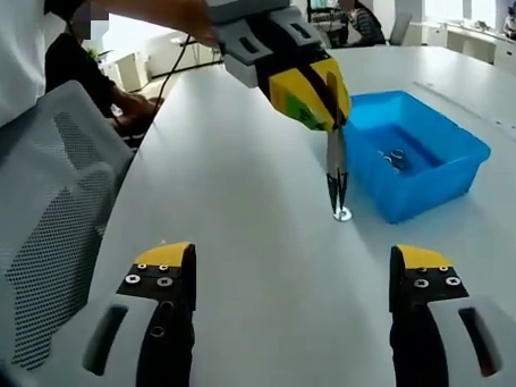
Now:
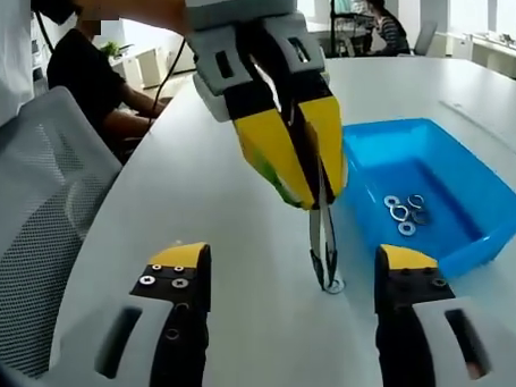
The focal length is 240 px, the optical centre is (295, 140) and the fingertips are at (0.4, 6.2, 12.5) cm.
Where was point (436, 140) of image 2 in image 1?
[410, 107]
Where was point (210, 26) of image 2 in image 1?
[229, 20]
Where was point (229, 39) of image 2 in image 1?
[245, 28]
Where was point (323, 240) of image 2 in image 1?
[337, 164]
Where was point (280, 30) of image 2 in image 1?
[283, 18]
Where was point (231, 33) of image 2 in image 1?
[245, 24]
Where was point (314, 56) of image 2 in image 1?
[313, 34]
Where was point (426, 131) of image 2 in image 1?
[402, 100]
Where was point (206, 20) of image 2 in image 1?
[226, 16]
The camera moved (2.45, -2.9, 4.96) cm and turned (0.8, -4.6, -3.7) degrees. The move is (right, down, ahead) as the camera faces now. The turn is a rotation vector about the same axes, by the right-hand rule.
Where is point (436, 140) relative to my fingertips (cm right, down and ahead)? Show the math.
Same point in image 1: (410, 107)
Lens distortion: too large to triangulate
Depth by eye ≈ 22.8 cm
Right of the camera ≈ 15.2 cm
Down from the camera ≈ 0.0 cm
Offset = (right, down, depth) - fingertips = (15.2, 0.0, 22.8) - (0.4, 6.2, 12.5) = (14.8, -6.2, 10.3) cm
Between the fingers? no
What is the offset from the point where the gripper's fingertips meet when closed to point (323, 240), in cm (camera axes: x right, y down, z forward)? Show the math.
Same point in image 1: (337, 164)
Lens distortion: too large to triangulate
Depth by eye ≈ 11.8 cm
Right of the camera ≈ 1.5 cm
Down from the camera ≈ 5.3 cm
Offset = (right, down, depth) - fingertips = (1.5, 5.3, 11.8) - (0.4, 6.2, 12.5) = (1.1, -0.9, -0.7) cm
Between the fingers? yes
